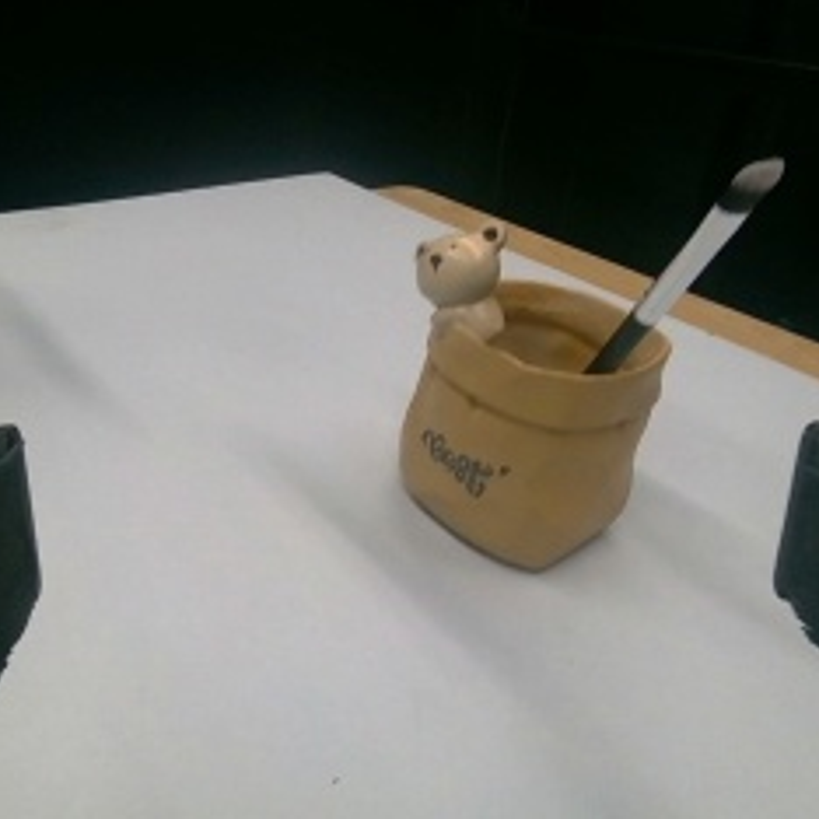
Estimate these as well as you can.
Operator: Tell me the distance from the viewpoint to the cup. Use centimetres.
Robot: 23.5 cm.
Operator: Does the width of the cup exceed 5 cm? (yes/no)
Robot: Yes.
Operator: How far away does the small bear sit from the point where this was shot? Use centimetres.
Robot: 24.2 cm.
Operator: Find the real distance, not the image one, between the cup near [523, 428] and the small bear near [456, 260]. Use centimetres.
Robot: 5.7 cm.
